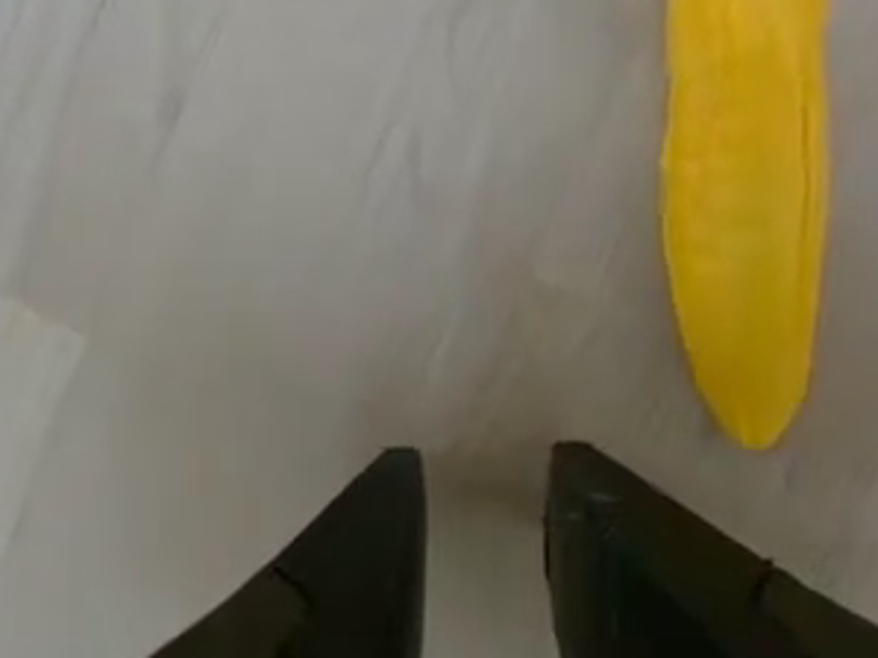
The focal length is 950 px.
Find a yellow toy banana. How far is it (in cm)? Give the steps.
Pixel: (744, 116)
Endpoints: (668, 119), (827, 121)
Size in the image = sqrt((827 - 668)^2 + (121 - 119)^2) = 159 px
Real size: about 1.5 cm
Depth = focal length * real size / size in the image = 950 * 1.5 / 159 = 9.0 cm
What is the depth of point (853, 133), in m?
0.098
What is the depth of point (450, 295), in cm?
10.4
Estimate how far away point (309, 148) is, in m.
0.106
